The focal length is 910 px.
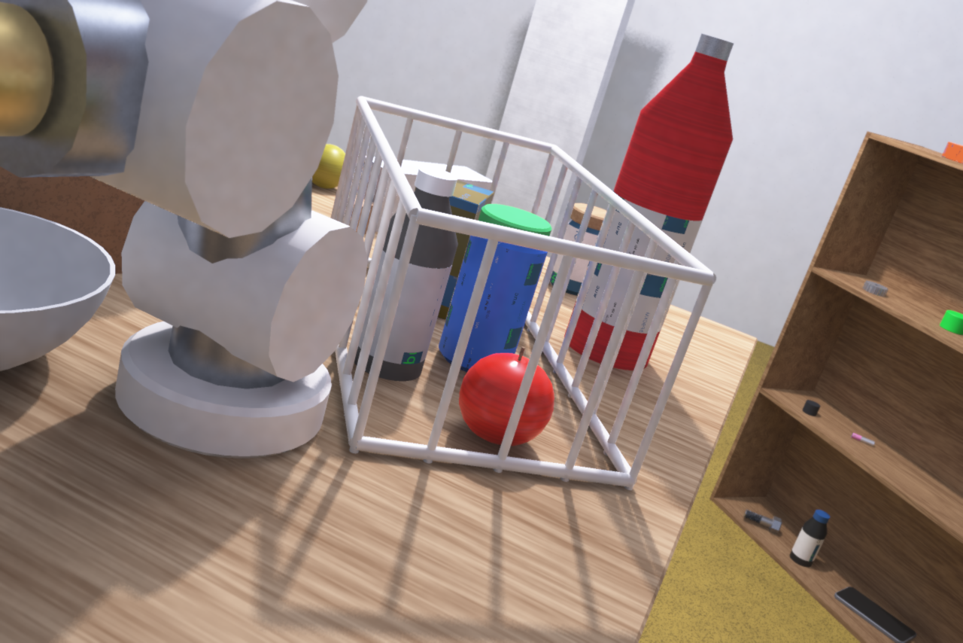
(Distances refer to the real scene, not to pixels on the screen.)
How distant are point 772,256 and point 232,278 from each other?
300.1 centimetres

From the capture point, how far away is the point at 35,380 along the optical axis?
22.33 inches

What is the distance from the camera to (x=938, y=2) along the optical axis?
2.91m

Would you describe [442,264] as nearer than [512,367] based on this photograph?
No

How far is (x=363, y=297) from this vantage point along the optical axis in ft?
2.14

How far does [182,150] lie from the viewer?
0.34 m

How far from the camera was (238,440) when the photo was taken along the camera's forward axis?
541 mm

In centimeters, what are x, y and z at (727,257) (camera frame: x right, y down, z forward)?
(89.6, -23.2, 331.8)

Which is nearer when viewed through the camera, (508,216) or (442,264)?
(442,264)

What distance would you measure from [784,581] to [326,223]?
1.57 meters

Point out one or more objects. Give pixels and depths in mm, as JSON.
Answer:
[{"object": "jar", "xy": [499, 290], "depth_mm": 734}]

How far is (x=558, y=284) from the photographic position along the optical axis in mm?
576

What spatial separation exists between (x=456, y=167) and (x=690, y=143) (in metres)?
0.43

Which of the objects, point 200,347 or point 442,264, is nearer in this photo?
point 200,347

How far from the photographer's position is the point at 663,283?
84.9 centimetres

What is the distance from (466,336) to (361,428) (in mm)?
91

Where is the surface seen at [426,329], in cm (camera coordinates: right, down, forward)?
(-4.2, 0.6, 70.7)

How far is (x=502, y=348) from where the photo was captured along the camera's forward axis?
2.482 ft
